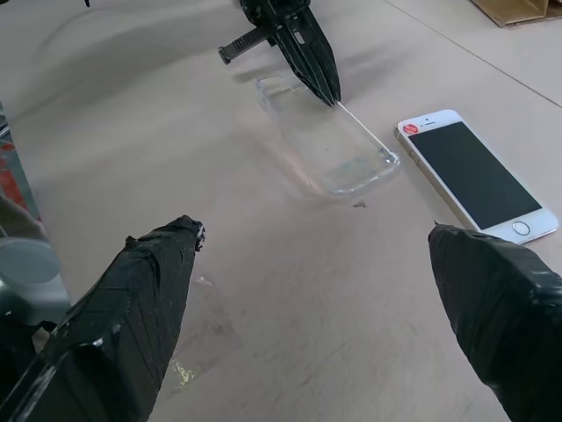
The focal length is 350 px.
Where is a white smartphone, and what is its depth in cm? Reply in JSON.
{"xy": [486, 197], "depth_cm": 22.5}
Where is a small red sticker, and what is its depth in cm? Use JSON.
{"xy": [410, 129], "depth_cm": 25.9}
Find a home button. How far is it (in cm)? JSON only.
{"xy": [522, 229], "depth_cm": 21.2}
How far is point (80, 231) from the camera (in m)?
0.224
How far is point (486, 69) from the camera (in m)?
0.302
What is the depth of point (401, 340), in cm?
18.2
